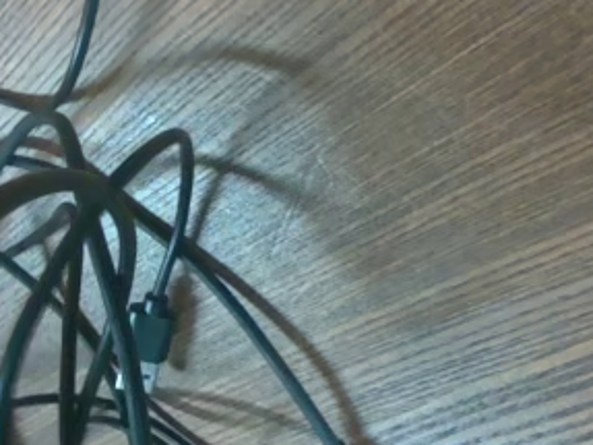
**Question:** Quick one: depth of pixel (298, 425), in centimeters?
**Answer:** Approximately 21.0 centimeters

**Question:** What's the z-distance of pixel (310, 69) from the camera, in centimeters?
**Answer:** Approximately 17.2 centimeters

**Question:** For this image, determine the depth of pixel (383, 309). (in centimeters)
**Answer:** Approximately 18.6 centimeters

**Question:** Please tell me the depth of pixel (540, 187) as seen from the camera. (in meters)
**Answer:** Approximately 0.159 meters

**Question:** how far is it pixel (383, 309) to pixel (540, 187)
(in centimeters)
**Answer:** Approximately 5.4 centimeters

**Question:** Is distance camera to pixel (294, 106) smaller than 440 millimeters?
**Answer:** Yes

